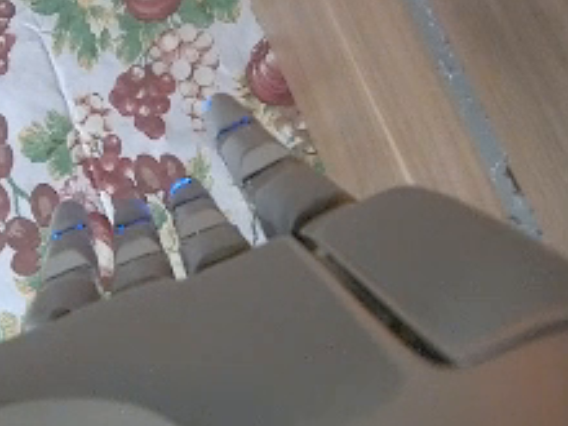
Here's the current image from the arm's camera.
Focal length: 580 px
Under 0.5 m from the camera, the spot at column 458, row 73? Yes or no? yes
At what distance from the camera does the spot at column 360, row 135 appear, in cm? 41.3 cm
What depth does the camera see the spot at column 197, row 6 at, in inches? 20.2 in
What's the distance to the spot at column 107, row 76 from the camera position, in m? 0.495 m
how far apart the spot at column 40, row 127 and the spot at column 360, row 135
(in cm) 27.2 cm
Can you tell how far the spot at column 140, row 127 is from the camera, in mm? 499 mm
